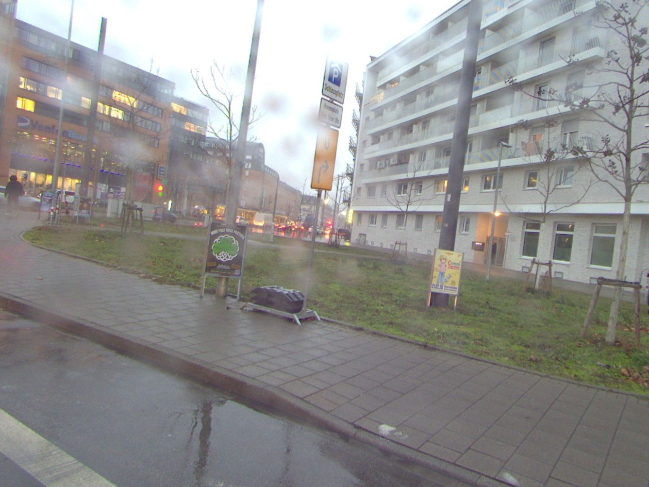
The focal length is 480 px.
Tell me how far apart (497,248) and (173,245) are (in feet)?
81.5

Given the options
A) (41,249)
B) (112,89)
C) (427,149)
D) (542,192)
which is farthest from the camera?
(427,149)

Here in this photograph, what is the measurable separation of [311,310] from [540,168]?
87.2 ft

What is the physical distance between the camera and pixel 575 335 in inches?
305

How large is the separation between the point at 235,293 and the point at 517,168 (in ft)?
90.2

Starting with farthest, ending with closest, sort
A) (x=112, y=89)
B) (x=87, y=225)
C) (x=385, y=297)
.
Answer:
(x=87, y=225) → (x=112, y=89) → (x=385, y=297)

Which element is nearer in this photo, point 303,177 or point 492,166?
point 303,177

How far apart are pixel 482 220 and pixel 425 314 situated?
28.7 m

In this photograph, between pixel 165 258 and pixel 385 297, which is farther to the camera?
pixel 165 258

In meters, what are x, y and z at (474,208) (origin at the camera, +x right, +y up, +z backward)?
(11.40, 2.56, -35.36)

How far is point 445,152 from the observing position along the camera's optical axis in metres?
41.5

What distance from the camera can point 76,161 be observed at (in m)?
17.0

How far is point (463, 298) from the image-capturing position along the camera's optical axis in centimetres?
1181

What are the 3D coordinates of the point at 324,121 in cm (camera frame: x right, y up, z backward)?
(1, 170, -694)

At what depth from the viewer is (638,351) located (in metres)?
7.02

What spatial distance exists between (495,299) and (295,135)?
7595mm

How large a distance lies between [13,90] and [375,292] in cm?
8941

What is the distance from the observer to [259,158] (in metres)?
7.03

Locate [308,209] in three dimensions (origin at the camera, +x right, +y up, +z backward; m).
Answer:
(-0.23, 0.49, -7.20)

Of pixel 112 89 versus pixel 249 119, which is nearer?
pixel 249 119

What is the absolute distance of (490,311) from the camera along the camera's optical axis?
33.6ft

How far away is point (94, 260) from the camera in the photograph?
11107 mm

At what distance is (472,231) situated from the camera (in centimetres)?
3634
